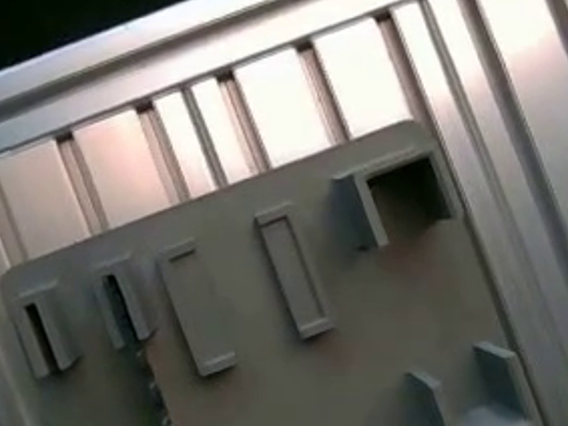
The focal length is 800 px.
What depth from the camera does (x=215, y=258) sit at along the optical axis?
1.179 feet

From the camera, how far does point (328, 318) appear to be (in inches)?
13.86

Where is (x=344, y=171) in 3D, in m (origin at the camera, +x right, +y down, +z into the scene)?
(0.027, -0.019, 0.366)

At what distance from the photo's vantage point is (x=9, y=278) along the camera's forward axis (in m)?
0.35

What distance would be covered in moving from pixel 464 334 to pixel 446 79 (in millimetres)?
118

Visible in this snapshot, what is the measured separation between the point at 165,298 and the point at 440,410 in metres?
0.13

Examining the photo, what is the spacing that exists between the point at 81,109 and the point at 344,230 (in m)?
0.13

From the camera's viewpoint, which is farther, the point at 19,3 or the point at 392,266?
the point at 19,3

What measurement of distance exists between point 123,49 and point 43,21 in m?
0.88

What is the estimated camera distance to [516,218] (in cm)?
37.8

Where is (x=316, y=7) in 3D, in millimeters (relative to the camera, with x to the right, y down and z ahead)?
(15, -96, 374)

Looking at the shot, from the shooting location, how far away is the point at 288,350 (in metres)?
0.36

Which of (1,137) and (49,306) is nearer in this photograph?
(49,306)

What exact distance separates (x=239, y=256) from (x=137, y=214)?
0.168 feet

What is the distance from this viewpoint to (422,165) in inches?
13.59

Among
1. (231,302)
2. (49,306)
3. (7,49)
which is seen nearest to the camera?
(49,306)

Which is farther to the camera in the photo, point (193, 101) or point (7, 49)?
point (7, 49)

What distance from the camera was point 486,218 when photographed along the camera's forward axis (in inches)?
14.80

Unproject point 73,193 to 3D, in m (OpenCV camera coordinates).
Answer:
(-0.097, -0.009, 0.362)

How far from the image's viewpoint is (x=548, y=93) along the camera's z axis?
0.38 meters

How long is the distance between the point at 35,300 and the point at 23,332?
0.01 metres

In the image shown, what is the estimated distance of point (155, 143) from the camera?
1.217 ft

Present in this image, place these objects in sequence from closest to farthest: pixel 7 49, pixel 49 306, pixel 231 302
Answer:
pixel 49 306 → pixel 231 302 → pixel 7 49
